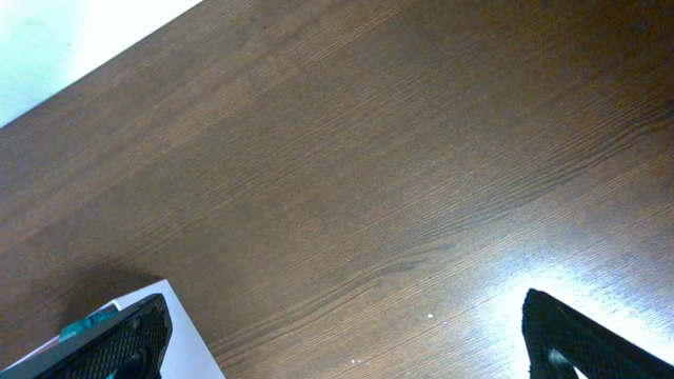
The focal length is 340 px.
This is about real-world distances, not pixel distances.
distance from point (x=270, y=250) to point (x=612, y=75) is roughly 17.7 inches
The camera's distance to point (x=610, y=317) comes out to 15.1 inches.
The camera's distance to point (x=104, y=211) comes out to 17.2 inches.
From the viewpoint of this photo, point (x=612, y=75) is 15.4 inches away.
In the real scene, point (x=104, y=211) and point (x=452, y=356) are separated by 18.4 inches, point to point.
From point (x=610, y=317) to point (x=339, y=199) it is 13.2 inches.
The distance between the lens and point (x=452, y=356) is 15.6 inches.
